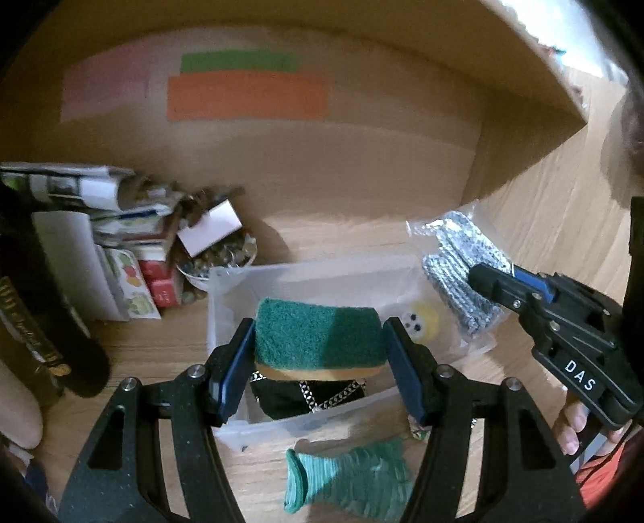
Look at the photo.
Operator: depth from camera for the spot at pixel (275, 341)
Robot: 10cm
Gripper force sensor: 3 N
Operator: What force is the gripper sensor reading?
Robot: The gripper force sensor reads 3 N.
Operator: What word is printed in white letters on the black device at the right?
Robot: DAIS
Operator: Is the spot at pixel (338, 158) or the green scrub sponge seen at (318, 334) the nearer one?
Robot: the green scrub sponge seen at (318, 334)
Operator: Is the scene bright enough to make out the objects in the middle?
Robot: Yes, the middle of the scene is well lit and the objects there are easy to make out.
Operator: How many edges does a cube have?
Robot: Twelve edges
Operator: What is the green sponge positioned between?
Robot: The green sponge is between the two jaws of the gripper.
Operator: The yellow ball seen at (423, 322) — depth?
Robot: 25cm
